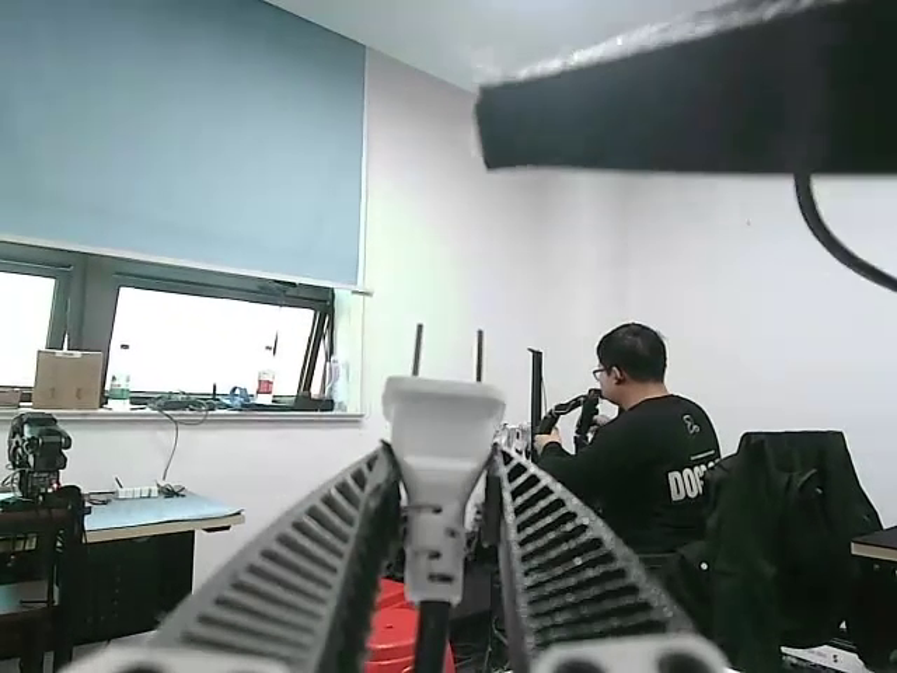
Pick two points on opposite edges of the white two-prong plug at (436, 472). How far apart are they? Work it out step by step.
Actual size ≈ 4.1 cm
Opposite edges: (424, 600), (446, 381)
Size in the image = √((446 − 424)² + (600 − 381)²) = 220 px
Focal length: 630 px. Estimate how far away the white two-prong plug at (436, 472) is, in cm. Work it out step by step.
Depth = focal length × actual size / size in the image = 630 × 4.1 / 220 = 11.7 cm
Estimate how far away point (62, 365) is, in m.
1.795
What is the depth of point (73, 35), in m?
1.743
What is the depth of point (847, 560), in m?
1.365
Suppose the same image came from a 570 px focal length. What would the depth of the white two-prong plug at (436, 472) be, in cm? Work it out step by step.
Depth = focal length × actual size / size in the image = 570 × 4.1 / 220 = 10.6 cm
